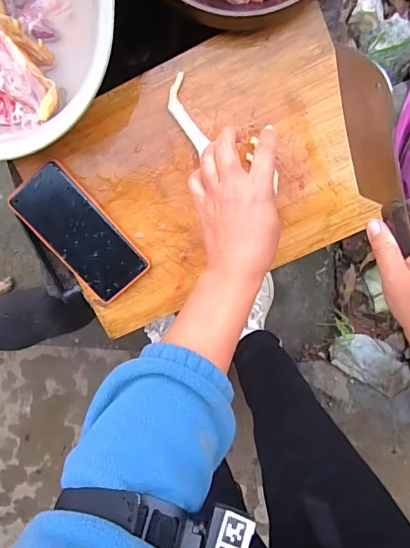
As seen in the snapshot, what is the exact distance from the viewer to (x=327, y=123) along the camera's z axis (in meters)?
0.45

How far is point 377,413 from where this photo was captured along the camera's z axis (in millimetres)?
1127

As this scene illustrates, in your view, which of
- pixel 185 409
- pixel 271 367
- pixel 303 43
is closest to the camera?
pixel 185 409

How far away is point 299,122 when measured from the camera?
1.492ft

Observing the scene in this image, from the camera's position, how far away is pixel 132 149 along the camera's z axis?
1.509 ft

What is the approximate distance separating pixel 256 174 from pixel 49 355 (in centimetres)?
96.6

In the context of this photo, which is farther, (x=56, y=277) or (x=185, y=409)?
(x=56, y=277)

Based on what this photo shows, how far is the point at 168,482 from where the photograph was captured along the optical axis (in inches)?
10.59

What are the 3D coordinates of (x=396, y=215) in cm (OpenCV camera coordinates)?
(15.9, -4.9, 35.9)

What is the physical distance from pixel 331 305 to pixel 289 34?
0.81 metres

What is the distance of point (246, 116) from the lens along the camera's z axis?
45.1 cm

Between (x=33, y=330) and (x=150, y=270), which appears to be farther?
(x=33, y=330)

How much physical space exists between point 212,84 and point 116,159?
130 mm

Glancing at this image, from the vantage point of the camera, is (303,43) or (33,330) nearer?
(303,43)

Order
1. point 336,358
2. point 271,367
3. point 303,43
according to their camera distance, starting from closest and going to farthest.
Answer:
1. point 303,43
2. point 271,367
3. point 336,358

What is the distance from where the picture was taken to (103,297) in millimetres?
495

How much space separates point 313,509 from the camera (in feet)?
1.50

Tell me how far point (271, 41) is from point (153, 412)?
0.38 meters

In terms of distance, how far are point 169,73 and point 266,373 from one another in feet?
1.76

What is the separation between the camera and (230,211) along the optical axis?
37.7cm

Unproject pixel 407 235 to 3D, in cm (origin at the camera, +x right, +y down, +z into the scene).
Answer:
(17.0, -3.2, 36.3)

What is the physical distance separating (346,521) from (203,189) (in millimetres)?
375

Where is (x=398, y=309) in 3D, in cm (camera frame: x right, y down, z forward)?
(16.2, 2.9, 36.2)
